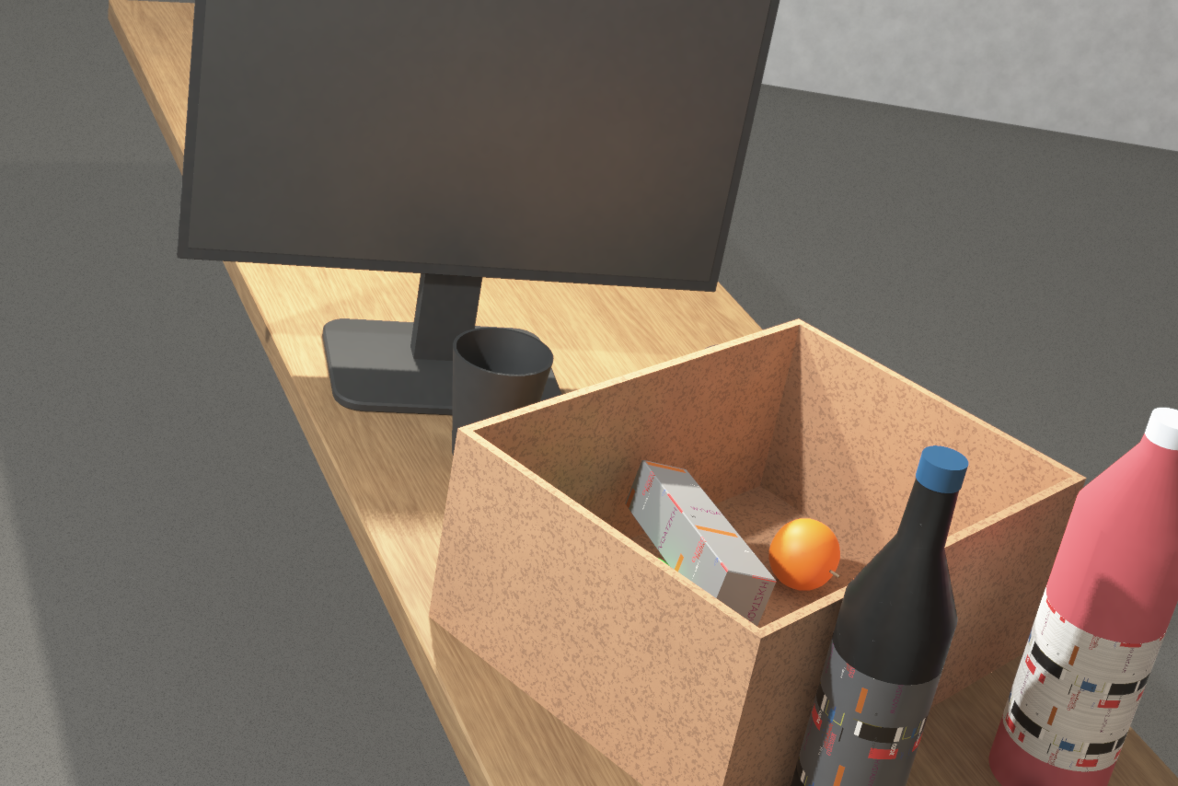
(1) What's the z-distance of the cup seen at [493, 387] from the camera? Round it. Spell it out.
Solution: Five feet.
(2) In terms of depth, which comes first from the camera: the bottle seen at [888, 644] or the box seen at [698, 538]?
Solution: The bottle.
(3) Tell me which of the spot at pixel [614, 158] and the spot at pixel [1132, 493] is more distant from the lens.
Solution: The spot at pixel [614, 158].
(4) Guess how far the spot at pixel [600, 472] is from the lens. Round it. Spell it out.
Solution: Five feet.
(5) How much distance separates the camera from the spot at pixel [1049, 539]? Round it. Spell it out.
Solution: Five feet.
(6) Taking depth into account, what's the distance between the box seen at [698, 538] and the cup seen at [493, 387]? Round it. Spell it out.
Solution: One foot.
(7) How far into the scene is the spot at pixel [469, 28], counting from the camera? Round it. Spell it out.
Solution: Five feet.
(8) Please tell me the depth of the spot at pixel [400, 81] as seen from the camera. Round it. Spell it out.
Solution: Five feet.
